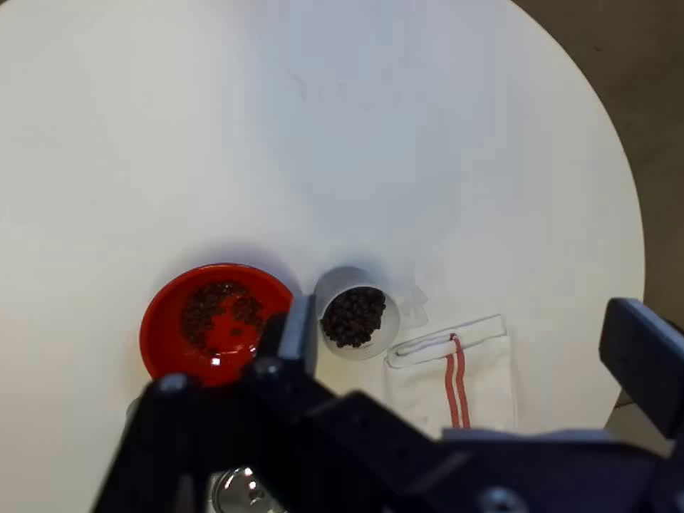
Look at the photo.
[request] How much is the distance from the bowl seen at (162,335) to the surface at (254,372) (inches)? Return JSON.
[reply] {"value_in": 19.2}
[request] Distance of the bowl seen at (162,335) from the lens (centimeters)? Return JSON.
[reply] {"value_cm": 56.7}
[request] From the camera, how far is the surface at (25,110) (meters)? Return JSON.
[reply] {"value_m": 0.498}
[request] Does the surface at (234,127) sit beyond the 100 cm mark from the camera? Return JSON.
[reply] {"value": false}
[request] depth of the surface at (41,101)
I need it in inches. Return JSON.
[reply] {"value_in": 19.6}
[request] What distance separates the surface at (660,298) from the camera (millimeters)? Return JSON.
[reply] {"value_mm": 1598}
